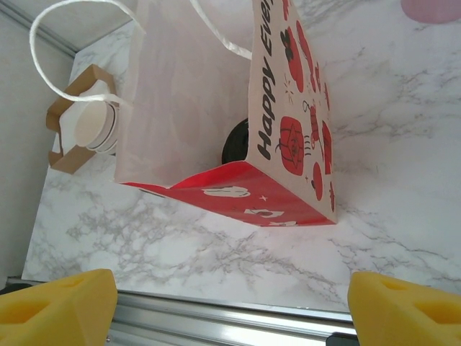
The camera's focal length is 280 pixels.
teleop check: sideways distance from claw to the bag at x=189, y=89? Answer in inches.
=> 1.8 in left
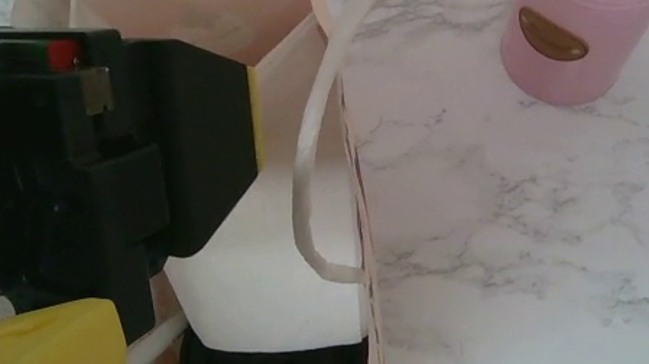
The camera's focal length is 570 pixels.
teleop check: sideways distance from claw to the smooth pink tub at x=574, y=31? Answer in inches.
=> 4.6 in right
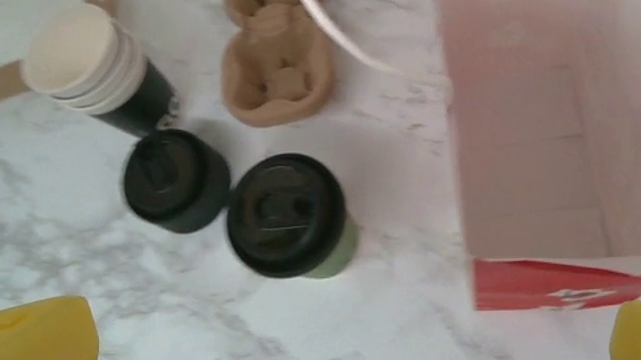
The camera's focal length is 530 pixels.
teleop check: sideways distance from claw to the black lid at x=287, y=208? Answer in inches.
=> 1.8 in left
